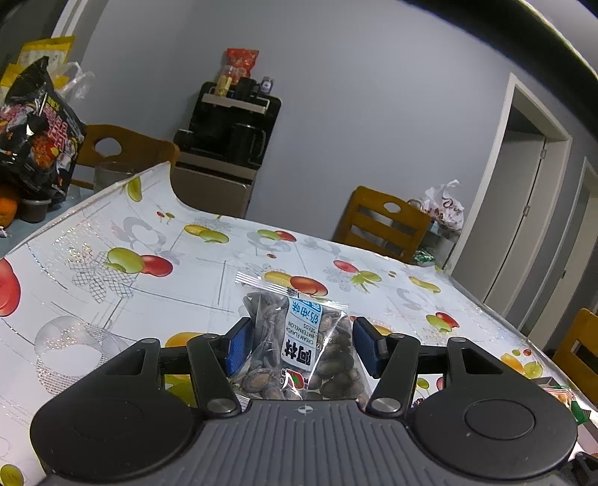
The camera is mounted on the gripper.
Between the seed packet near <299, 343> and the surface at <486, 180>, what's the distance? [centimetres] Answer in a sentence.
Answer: The 3D distance between the seed packet near <299, 343> and the surface at <486, 180> comes to 192.6 cm.
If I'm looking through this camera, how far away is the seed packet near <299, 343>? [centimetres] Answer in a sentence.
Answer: The range from the camera to the seed packet near <299, 343> is 14.1 cm.
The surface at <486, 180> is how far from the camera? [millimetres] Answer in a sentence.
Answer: The z-distance from the camera to the surface at <486, 180> is 1537 mm.
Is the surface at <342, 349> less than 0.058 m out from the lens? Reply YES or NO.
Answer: NO
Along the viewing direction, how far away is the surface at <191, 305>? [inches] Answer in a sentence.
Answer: From where the picture was taken, the surface at <191, 305> is about 11.6 in away.
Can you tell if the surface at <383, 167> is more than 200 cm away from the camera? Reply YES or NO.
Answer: NO
